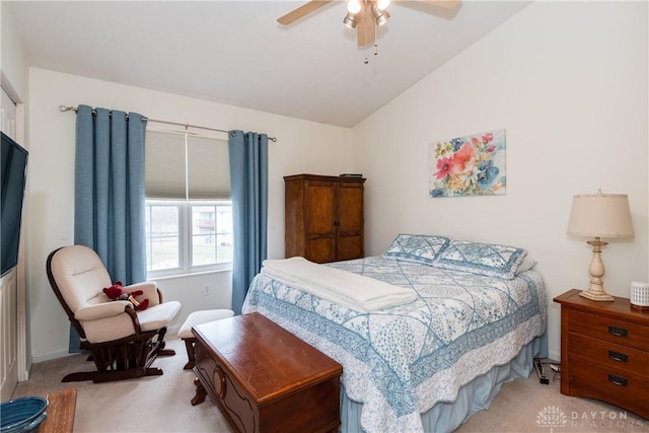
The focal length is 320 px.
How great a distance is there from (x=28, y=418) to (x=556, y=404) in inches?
114

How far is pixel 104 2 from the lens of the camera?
2287mm

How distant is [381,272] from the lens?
284 cm

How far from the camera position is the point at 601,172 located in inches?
100.0

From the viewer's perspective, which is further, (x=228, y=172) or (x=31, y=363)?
(x=228, y=172)

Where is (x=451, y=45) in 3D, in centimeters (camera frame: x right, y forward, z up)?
(131, 330, 176)

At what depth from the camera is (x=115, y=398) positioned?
224cm

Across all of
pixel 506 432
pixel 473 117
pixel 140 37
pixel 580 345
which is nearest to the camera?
pixel 506 432

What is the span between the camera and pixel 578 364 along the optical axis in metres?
2.22

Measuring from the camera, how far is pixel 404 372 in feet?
5.11

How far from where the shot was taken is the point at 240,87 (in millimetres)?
3480

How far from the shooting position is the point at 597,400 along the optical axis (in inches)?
86.0

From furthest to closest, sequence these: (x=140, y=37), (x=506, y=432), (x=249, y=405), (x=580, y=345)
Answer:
1. (x=140, y=37)
2. (x=580, y=345)
3. (x=506, y=432)
4. (x=249, y=405)

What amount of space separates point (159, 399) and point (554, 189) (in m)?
3.53

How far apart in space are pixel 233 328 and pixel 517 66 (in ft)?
11.0

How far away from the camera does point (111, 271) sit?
3.01m

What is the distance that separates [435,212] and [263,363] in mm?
2730

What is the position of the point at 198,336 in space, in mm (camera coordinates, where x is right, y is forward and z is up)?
(-811, 2066, -769)

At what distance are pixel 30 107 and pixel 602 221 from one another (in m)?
4.48

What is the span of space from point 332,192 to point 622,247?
9.11 ft

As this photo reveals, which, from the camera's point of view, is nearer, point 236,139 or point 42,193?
point 42,193

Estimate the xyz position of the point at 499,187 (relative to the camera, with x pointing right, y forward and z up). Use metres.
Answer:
(1.71, 3.14, 0.29)

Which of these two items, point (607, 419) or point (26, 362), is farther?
point (26, 362)
